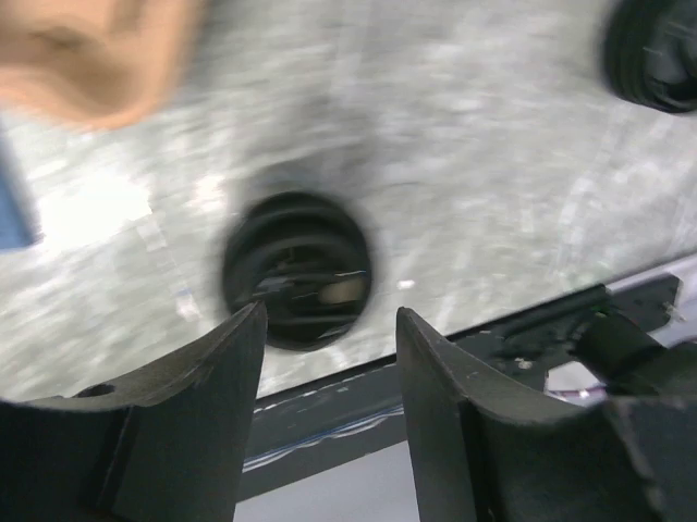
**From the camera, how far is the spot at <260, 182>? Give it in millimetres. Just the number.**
295

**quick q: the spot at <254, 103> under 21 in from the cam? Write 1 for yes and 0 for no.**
1

